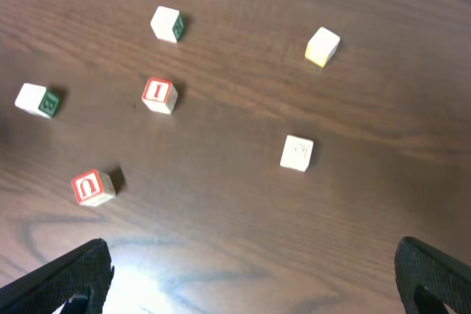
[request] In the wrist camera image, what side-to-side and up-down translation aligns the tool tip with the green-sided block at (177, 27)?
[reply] 98 mm to the left / 63 mm up
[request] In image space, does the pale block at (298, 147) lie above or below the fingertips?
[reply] above
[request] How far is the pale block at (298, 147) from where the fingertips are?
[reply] 244 mm
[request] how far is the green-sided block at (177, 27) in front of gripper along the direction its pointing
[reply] 358 mm
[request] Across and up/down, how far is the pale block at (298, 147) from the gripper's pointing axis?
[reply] 55 mm to the right / 59 mm down
